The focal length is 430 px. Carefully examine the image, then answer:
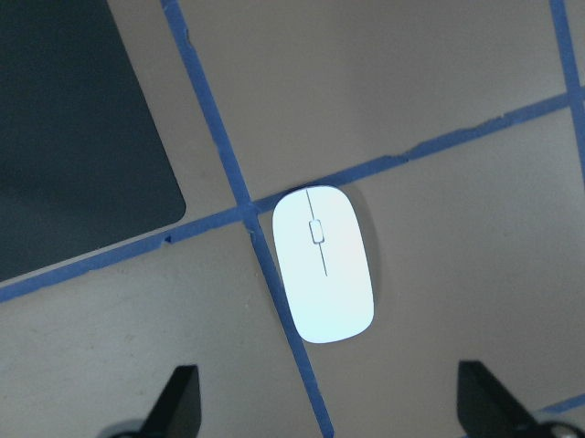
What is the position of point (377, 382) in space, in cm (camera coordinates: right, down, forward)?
(6.4, 12.7, 33.0)

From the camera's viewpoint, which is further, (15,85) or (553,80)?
(553,80)

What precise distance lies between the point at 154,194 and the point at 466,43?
0.228 metres

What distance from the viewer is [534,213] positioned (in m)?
0.308

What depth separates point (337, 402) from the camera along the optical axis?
33.1 cm

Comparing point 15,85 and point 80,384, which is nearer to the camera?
point 15,85

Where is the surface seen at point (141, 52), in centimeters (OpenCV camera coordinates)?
(-9.5, -10.3, 26.3)

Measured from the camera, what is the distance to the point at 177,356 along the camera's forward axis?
312 millimetres

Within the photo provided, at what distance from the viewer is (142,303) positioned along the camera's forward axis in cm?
30.0

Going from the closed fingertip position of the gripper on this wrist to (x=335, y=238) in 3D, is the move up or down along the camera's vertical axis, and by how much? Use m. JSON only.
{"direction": "up", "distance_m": 0.045}

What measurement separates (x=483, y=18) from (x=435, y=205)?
126 mm

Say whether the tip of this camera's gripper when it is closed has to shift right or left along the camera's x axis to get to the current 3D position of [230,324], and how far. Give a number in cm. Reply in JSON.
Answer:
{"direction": "left", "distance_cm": 5.8}

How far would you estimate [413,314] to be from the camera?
12.55 inches

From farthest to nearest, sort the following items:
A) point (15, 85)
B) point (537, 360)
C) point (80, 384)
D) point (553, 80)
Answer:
point (537, 360), point (80, 384), point (553, 80), point (15, 85)

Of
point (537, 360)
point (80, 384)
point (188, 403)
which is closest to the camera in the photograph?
point (188, 403)

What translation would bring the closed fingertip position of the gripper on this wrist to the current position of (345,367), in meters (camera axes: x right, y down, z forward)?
(0.027, 0.056, 0.164)

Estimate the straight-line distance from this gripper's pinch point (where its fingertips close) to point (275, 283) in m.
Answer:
0.148

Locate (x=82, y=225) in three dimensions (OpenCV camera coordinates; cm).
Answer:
(-14.1, 0.5, 28.4)

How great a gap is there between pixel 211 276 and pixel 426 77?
0.199 metres

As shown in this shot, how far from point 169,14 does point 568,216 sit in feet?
1.009

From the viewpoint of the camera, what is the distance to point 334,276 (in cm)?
28.8

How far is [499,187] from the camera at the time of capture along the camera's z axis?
0.301 metres

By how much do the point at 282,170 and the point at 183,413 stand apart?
7.39 inches

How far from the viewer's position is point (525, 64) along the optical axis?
0.283 m

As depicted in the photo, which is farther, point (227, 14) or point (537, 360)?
point (537, 360)

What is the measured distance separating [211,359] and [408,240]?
169 mm

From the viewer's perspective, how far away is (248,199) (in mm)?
290
